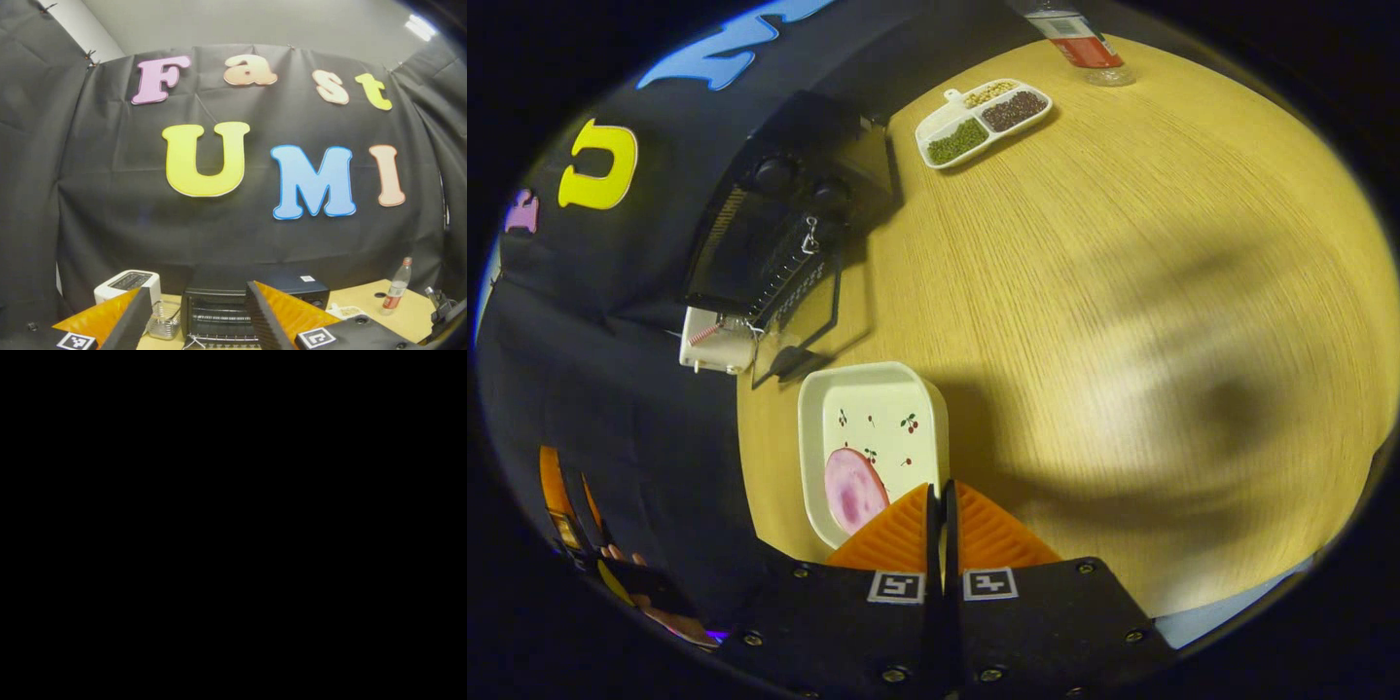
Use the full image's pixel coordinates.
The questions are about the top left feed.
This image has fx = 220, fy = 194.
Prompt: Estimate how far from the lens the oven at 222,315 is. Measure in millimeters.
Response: approx. 476 millimeters

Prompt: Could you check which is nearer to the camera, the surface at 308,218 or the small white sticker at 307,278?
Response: the small white sticker at 307,278

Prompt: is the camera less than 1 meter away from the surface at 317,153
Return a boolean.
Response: true

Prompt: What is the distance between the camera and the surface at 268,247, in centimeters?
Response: approx. 74.1 centimeters

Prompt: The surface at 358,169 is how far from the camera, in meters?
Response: approx. 0.821 meters

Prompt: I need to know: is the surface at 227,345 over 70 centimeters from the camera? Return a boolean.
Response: false

